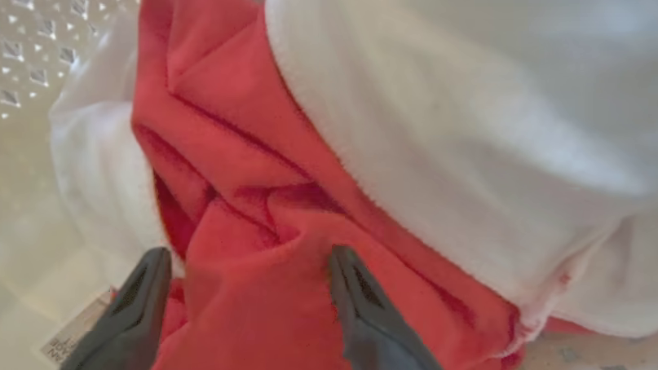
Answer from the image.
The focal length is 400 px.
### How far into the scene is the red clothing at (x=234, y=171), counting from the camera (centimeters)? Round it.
I'd estimate 10 centimeters.

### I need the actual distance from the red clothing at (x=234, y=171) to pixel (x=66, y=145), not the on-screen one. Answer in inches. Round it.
Straight line: 3 inches.

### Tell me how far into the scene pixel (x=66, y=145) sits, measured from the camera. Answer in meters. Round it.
That's 0.12 meters.

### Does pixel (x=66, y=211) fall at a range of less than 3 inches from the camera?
No.

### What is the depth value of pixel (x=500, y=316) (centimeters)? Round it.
It's roughly 11 centimeters from the lens.

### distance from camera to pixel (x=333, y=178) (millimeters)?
Roughly 103 millimeters.

